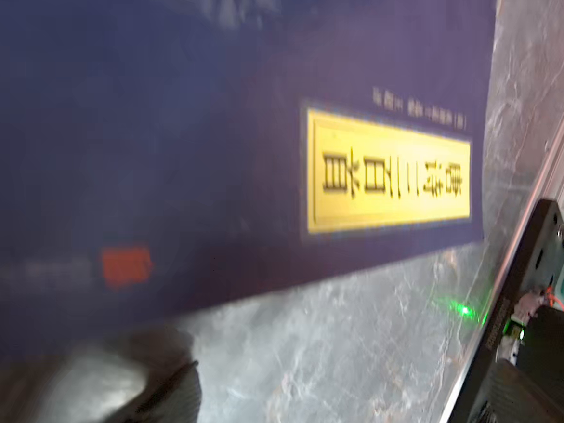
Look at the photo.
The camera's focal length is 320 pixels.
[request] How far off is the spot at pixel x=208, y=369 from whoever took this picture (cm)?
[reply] 10.9 cm
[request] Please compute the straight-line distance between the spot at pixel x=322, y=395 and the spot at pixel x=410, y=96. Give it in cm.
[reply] 12.2 cm
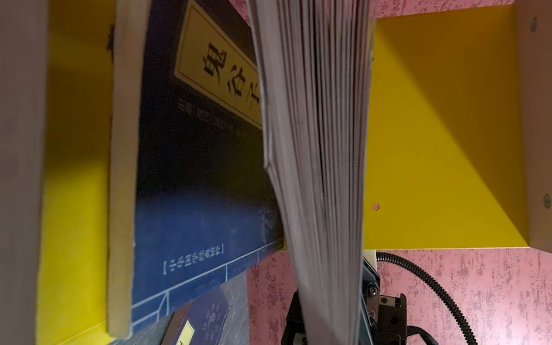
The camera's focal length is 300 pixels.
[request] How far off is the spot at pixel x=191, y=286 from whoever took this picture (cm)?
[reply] 14.0 cm
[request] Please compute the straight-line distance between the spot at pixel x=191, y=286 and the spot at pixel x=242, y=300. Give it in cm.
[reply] 53.7 cm
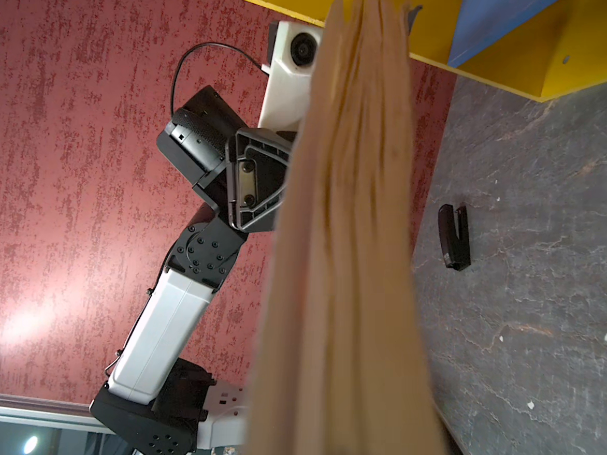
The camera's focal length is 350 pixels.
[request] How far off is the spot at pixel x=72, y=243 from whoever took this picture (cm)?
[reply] 76.7 cm
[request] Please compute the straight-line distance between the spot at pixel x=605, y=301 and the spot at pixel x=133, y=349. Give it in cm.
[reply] 47.6 cm
